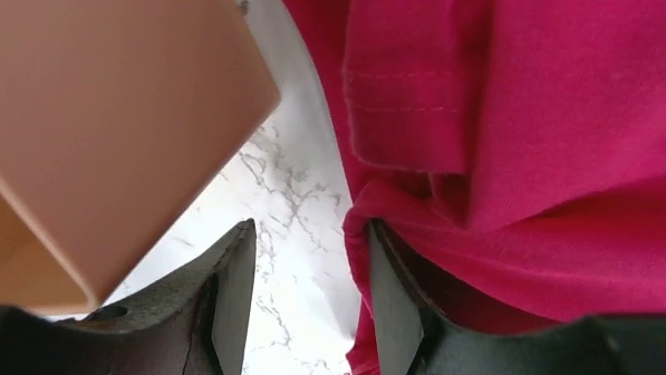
### Does moving the peach plastic organiser at (112, 78) to the image centre require increasing its x-coordinate?
Yes.

### If this photo were rotated 180 degrees, would the pink cloth at (485, 39) end up left of centre?
Yes.

